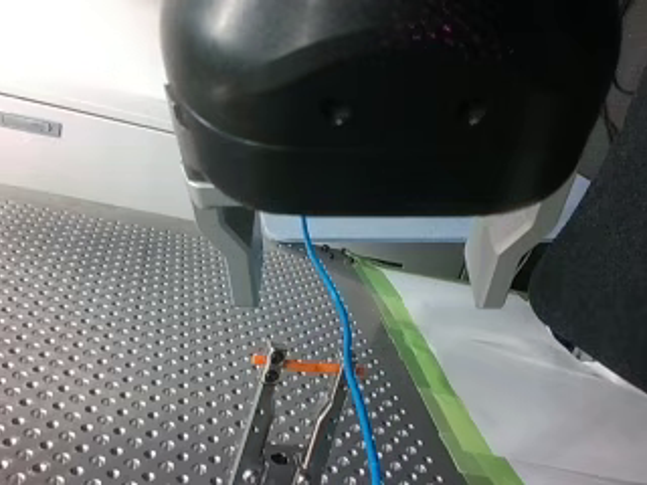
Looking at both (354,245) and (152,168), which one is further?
(152,168)

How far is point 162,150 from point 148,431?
91.8cm

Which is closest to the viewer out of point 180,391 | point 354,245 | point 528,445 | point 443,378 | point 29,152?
point 180,391

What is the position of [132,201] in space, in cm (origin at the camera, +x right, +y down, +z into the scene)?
(-38.4, -8.3, 124.0)

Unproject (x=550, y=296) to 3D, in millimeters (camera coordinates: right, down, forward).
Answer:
(332, 78, 897)

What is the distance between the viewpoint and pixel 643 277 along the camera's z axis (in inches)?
30.68

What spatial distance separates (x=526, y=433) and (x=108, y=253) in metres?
0.453

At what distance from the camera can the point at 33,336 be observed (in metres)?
0.465

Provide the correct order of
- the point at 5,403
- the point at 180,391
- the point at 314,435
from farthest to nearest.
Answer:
the point at 180,391, the point at 5,403, the point at 314,435

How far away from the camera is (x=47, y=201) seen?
753 mm

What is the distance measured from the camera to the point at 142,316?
1.778 ft

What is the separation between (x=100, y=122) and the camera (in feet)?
3.914

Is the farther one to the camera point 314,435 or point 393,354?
point 393,354

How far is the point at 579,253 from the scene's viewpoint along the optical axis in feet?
2.858

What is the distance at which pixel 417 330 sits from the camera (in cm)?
68.2

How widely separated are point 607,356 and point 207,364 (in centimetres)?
56.8

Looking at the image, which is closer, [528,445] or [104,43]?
[528,445]

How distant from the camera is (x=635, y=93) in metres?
0.846

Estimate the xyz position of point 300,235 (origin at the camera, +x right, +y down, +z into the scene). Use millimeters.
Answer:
(-32, -10, 857)

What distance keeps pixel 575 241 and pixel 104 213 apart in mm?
645

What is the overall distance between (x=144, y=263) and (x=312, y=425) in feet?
0.959

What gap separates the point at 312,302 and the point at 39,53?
2.645ft

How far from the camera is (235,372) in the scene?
49.4 centimetres
